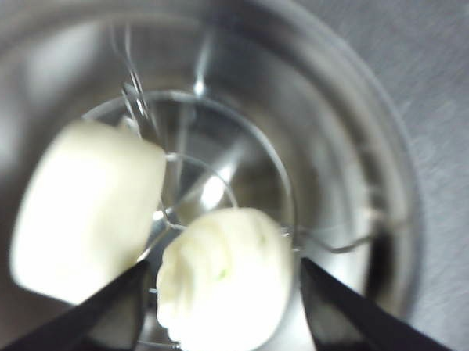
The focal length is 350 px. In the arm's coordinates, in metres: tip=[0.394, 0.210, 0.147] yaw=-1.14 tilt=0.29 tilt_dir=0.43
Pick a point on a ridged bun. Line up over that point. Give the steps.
Ridged bun: pixel (226, 281)
Going straight down, the gripper lands at: (227, 271)
Offset right in the image: about 0.000 m
Offset up in the image: about -0.001 m
Image right, in the arm's axes = (cos(yaw), sin(yaw)) = (cos(-1.14), sin(-1.14)) = (0.418, -0.909)
Image up, in the arm's axes = (-sin(yaw), cos(yaw)) = (0.909, 0.418)
Move = offset right * image right + offset up * image up = 0.000 * (0.418, -0.909) + (-0.001) * (0.909, 0.418) = (-0.001, 0.000) m
Goal = tip + move = (0.394, 0.210) + (-0.001, 0.000) = (0.393, 0.210) m
Length of the move = sqrt((-0.001)^2 + 0.000^2) = 0.001 m
Already lined up (within 0.02 m)? 0.001 < 0.02, so yes
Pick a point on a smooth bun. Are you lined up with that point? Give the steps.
Smooth bun: pixel (86, 211)
Going straight down, the gripper lands at: (227, 271)
Offset right in the image: about -0.044 m
Offset up in the image: about 0.022 m
Image right, in the arm's axes = (cos(yaw), sin(yaw)) = (cos(-1.14), sin(-1.14)) = (0.418, -0.909)
Image up, in the arm's axes = (-sin(yaw), cos(yaw)) = (0.909, 0.418)
Move = offset right * image right + offset up * image up = -0.044 * (0.418, -0.909) + 0.022 * (0.909, 0.418) = (0.002, 0.049) m
Goal = tip + move = (0.394, 0.210) + (0.002, 0.049) = (0.396, 0.259) m
Length of the move = sqrt(0.002^2 + 0.049^2) = 0.049 m
Lined up (within 0.02 m)? 0.049 >= 0.02, so no
